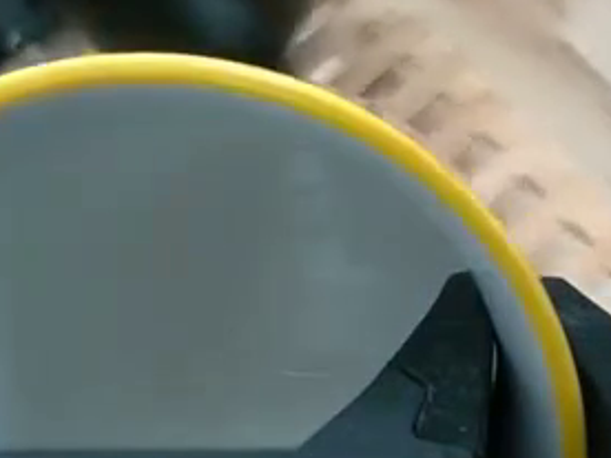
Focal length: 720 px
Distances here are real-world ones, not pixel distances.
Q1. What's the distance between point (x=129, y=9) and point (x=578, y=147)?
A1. around 29.9 centimeters

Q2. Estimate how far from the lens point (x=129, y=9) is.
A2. around 26.1 centimeters

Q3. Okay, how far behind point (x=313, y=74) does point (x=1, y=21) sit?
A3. around 29.8 centimeters

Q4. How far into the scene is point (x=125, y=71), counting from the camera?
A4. around 8.9 centimeters

